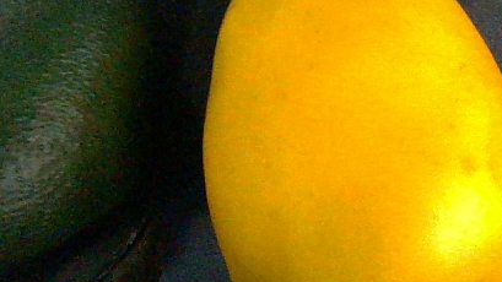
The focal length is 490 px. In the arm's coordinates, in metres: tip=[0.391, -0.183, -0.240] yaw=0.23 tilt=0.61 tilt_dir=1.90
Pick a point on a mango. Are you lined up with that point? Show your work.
Mango: pixel (376, 172)
Spot straight below the gripper: (353, 213)
Error right in the image: about 0.003 m
Error up in the image: about 0.011 m
Image right, in the arm's axes = (cos(yaw), sin(yaw)) = (cos(0.23), sin(0.23)) = (0.974, 0.228)
Image up, in the arm's axes = (-sin(yaw), cos(yaw)) = (-0.228, 0.974)
Move = error right * image right + error up * image up = 0.003 * (0.974, 0.228) + 0.011 * (-0.228, 0.974) = (0.000, 0.011) m
New position = tip + move = (0.391, -0.183) + (0.000, 0.011) = (0.391, -0.172) m
Length of the move = sqrt(0.000^2 + 0.011^2) = 0.011 m
Lined up (within 0.02 m)? 0.011 < 0.02, so yes
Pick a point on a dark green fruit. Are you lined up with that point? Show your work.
Dark green fruit: pixel (26, 110)
Spot straight below the gripper: (353, 213)
Error right in the image: about -0.058 m
Error up in the image: about 0.020 m
Image right, in the arm's axes = (cos(yaw), sin(yaw)) = (cos(0.23), sin(0.23)) = (0.974, 0.228)
Image up, in the arm's axes = (-sin(yaw), cos(yaw)) = (-0.228, 0.974)
Move = error right * image right + error up * image up = -0.058 * (0.974, 0.228) + 0.020 * (-0.228, 0.974) = (-0.061, 0.006) m
New position = tip + move = (0.391, -0.183) + (-0.061, 0.006) = (0.330, -0.177) m
Length of the move = sqrt((-0.061)^2 + 0.006^2) = 0.061 m
Lined up (within 0.02 m)? 0.061 >= 0.02, so no
